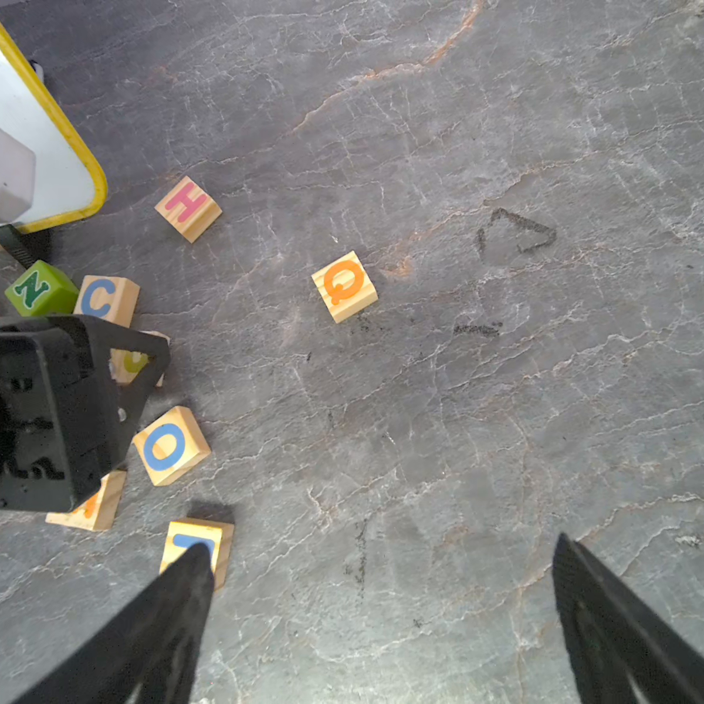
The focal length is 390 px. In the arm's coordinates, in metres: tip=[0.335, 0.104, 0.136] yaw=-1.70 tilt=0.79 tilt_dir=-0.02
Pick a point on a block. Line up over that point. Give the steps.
Block: pixel (173, 448)
Where the gripper would land: (406, 522)
Offset right in the image ≈ -0.130 m
Offset up in the image ≈ 0.035 m
Image right, in the arm's axes = (cos(yaw), sin(yaw)) = (cos(-1.70), sin(-1.70)) = (-0.129, -0.992)
Image up, in the arm's axes = (-sin(yaw), cos(yaw)) = (0.992, -0.129)
Move = offset right · image right + offset up · image up = -0.130 · (-0.129, -0.992) + 0.035 · (0.992, -0.129) = (0.051, 0.124) m
Target = tip + move = (0.335, 0.104) + (0.051, 0.124) = (0.386, 0.228) m
Distance to move = √(0.051² + 0.124²) = 0.134 m
Lined up before the move (within 0.02 m)? 0.134 ≥ 0.02, so no
